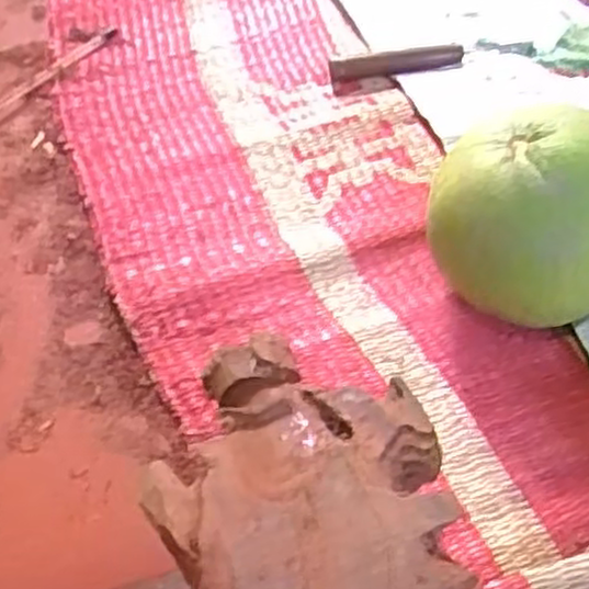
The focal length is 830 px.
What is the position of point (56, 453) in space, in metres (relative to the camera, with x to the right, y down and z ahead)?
(-0.145, 0.097, 0.510)

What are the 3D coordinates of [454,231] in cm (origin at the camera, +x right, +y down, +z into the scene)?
(9.3, -3.6, 48.3)

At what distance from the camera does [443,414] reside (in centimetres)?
50.7

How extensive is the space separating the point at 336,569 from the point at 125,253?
312mm

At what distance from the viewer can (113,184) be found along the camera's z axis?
63.6 centimetres

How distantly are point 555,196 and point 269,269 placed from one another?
0.206 metres

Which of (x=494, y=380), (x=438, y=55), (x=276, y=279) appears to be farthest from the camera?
(x=438, y=55)

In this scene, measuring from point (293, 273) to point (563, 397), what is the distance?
0.196 metres

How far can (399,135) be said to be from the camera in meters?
0.654

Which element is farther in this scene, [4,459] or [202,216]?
[202,216]

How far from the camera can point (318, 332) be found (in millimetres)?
549

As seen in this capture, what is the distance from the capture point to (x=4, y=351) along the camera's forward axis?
0.561 m

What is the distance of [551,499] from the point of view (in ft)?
1.533

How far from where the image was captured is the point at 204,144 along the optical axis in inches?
26.09

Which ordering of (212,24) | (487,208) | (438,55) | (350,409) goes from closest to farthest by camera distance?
(350,409)
(487,208)
(438,55)
(212,24)

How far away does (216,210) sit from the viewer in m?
0.621

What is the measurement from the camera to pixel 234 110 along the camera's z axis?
26.95 inches

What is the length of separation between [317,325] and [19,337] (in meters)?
0.202

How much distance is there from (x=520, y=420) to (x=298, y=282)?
0.574ft

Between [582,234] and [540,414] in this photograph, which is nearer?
[582,234]

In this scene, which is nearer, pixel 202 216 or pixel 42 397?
pixel 42 397

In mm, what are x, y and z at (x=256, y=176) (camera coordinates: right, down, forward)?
(-29, -90, 640)

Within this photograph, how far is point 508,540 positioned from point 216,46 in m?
0.493
